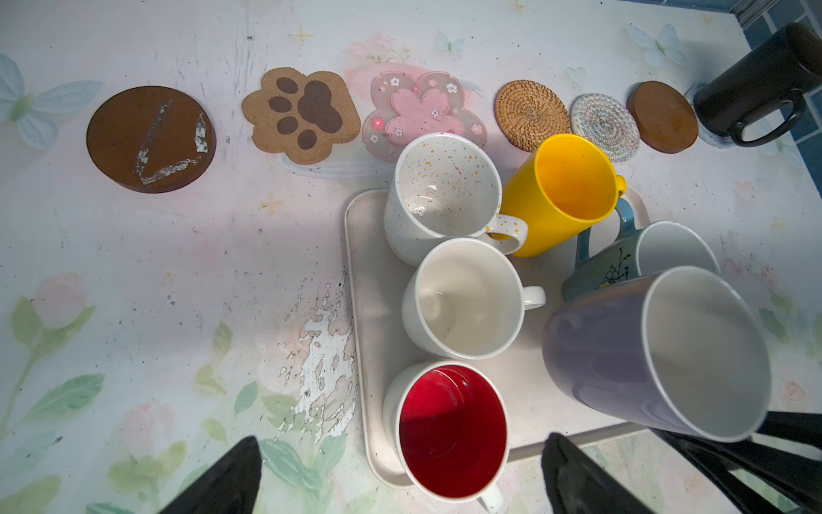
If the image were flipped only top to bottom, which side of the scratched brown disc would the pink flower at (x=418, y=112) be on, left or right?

right

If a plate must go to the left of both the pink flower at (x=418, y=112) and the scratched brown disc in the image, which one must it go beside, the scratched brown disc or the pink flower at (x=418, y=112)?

the scratched brown disc

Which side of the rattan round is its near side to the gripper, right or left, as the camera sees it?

left

